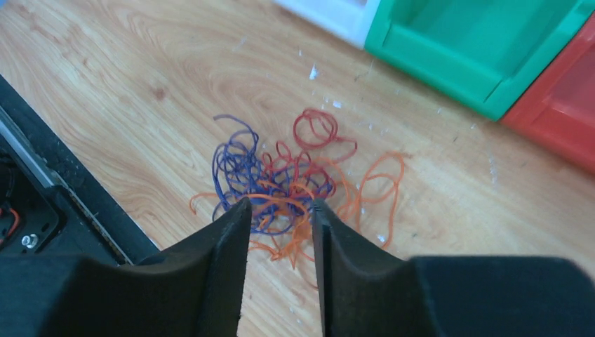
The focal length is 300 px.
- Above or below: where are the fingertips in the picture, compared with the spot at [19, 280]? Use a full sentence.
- The fingertips appear above the spot at [19, 280] in the picture.
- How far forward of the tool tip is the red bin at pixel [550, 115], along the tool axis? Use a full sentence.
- The red bin at pixel [550, 115] lies ahead of the gripper tips, along the gripper axis, by 7.3 cm.
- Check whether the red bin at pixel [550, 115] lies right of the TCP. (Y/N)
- Y.
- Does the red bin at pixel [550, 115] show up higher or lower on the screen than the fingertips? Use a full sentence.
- In the image, the red bin at pixel [550, 115] appears higher than the fingertips.
